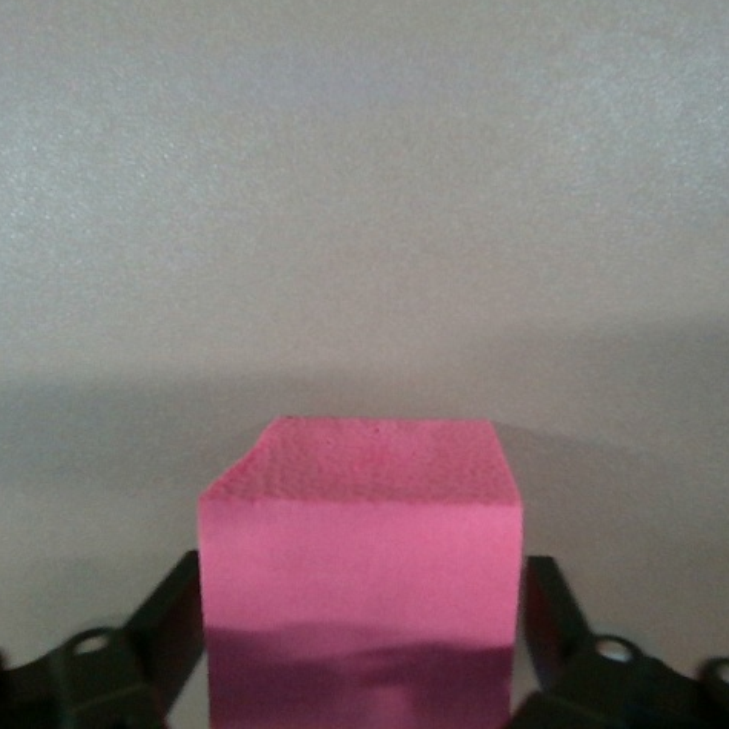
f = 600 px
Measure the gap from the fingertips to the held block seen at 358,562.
0.060 m
